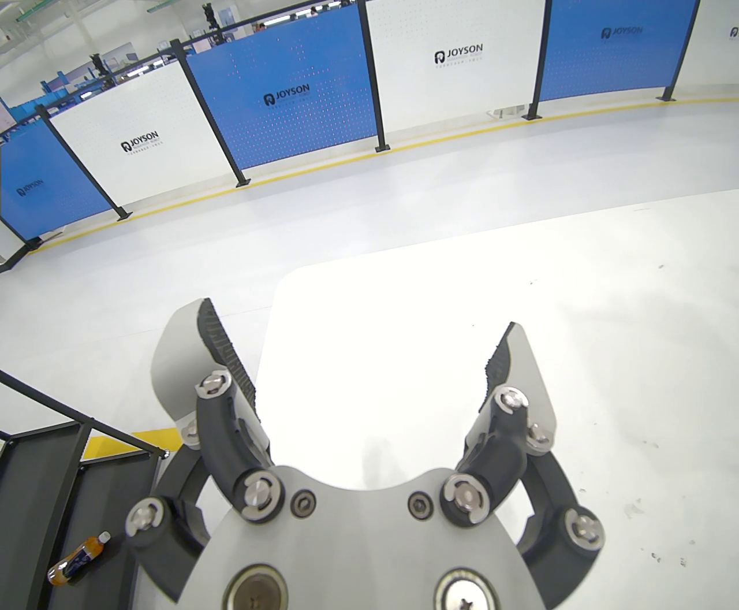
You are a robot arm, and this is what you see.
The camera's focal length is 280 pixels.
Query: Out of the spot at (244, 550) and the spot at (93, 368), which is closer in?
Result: The spot at (244, 550).
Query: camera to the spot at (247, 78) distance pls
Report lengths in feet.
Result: 6.8 ft.
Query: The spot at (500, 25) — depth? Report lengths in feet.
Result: 6.4 ft.
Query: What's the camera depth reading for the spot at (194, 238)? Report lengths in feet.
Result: 7.1 ft.
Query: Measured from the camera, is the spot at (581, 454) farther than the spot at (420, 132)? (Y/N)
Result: N.
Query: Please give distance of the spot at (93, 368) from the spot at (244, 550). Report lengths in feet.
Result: 6.6 ft.
